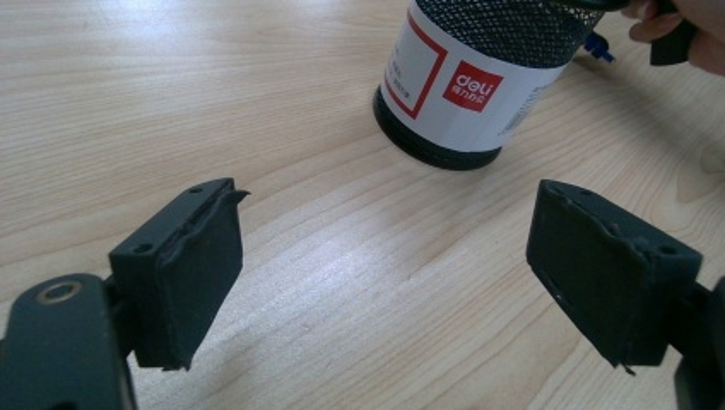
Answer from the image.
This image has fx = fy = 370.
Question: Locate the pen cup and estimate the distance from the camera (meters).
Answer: (465, 81), 0.16 metres

